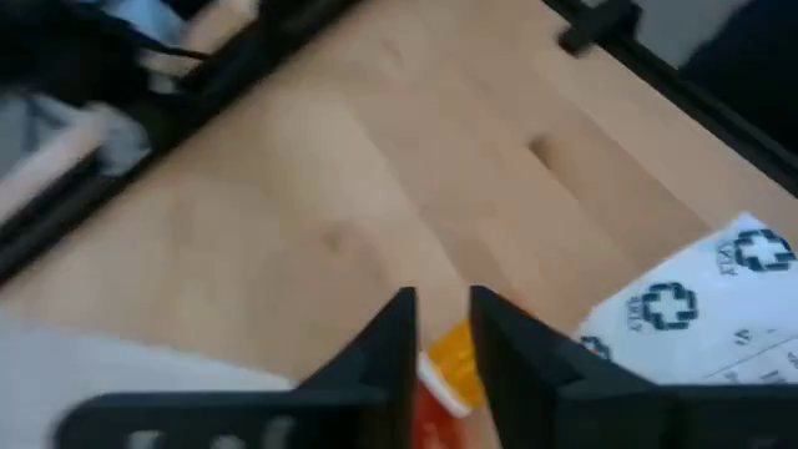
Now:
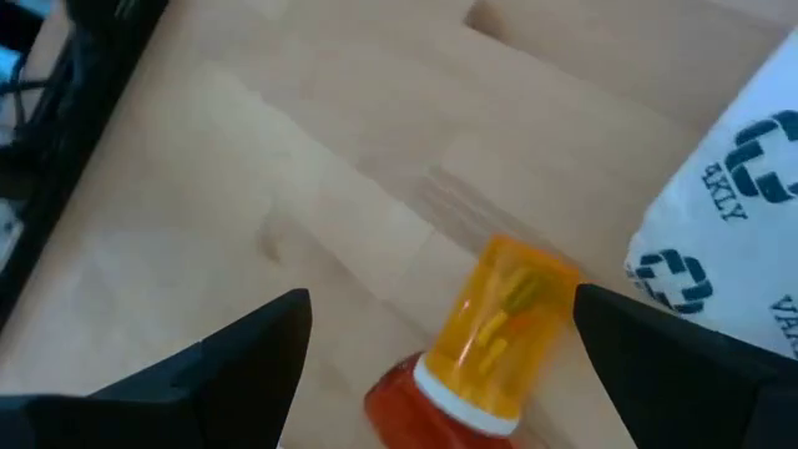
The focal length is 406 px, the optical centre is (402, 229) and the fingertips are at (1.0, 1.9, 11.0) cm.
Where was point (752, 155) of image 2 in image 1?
[655, 299]
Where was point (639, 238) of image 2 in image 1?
[583, 326]
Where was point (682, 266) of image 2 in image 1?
[601, 348]
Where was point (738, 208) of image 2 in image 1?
[639, 326]
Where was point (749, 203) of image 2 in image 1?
[646, 325]
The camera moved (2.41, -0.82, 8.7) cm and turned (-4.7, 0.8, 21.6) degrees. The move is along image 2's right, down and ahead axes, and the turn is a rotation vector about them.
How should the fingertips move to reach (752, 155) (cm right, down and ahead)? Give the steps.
In image 1: (655, 299)
Lens distortion: small
With the camera's turn undone = (655, 299) rotated by (4.7, -0.8, -21.6) degrees = (649, 170)
Parallax in x = 649 − 752 = -103 px
Pixels from centre = 649 − 402 = 247 px
Depth = (focal length × move right − pixels from centre × move ahead) / parallax = (406 × 2.41 − 247 × 8.7) / (-103) = (978.46 − 2148.9) / (-103) = -1170.44 / (-103) = 11.4 cm
Right of the camera ≈ 10.0 cm
Down from the camera ≈ -2.1 cm
From the fingertips = (right, down, depth) − fingertips = (10.0, -2.1, 11.4) − (1.0, 1.9, 11.0) = (9.0, -4.0, 0.4) cm
Between the fingers? no
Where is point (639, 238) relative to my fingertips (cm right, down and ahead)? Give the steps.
In image 1: (583, 326)
Lens distortion: small
With the camera's turn undone = (583, 326) rotated by (4.7, -0.8, -21.6) degrees = (591, 221)
Parallax in x = 591 − 639 = -48 px
Pixels from centre = 591 − 402 = 189 px
Depth = (focal length × move right − pixels from centre × move ahead) / parallax = (406 × 2.41 − 189 × 8.7) / (-48) = (978.46 − 1644.3) / (-48) = -665.84 / (-48) = 13.9 cm
Right of the camera = (x − centre x) × depth / focal length = (639 − 402) × 13.9 / 406 = 8.1 cm
Down from the camera = (y − centre y) × depth / focal length = (238 − 229) × 13.9 / 406 = 0.3 cm
From the fingertips = (right, down, depth) − fingertips = (8.1, 0.3, 13.9) − (1.0, 1.9, 11.0) = (7.1, -1.6, 2.9) cm
Between the fingers? no
